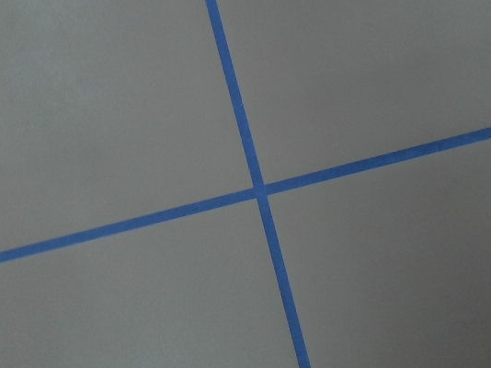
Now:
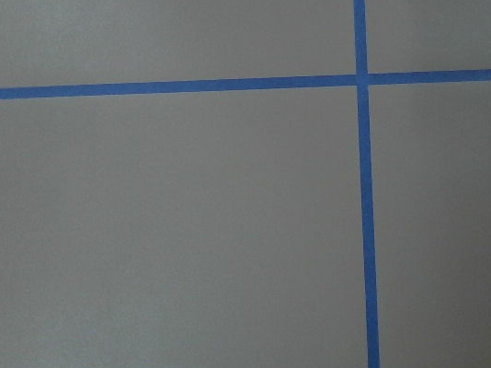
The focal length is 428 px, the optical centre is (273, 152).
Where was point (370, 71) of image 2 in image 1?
[266, 182]
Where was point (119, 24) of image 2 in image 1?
[27, 187]
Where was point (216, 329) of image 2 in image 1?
out of view
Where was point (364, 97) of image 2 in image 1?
[265, 207]
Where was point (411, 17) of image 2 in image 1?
[293, 122]
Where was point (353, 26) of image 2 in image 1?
[241, 142]
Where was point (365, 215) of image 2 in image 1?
[292, 322]
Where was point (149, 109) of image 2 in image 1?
[70, 261]
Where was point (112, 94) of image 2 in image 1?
[34, 253]
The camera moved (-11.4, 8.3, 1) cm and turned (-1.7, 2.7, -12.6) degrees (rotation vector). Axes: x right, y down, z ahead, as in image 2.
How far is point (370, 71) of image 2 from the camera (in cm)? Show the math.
In image 1: (266, 182)
Lens distortion: small
Without the rotation = (266, 182) rotated by (1.7, -2.7, 12.6) degrees = (241, 165)
Parallax in x = 241 − 370 = -129 px
Pixels from centre = 241 − 273 = -32 px
Depth = (focal length × move right − pixels from centre × move ahead) / parallax = (428 × (-11.4) − (-32) × 1) / (-129) = (-4879.2 − (-32)) / (-129) = -4847.2 / (-129) = 37.6 cm
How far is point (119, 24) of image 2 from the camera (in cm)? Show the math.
In image 1: (27, 187)
Lens distortion: small
Without the rotation = (27, 187) rotated by (1.7, -2.7, 12.6) degrees = (-1, 117)
Parallax in x = -1 − 119 = -120 px
Pixels from centre = -1 − 273 = -274 px
Depth = (focal length × move right − pixels from centre × move ahead) / parallax = (428 × (-11.4) − (-274) × 1) / (-120) = (-4879.2 − (-274)) / (-120) = -4605.2 / (-120) = 38.4 cm
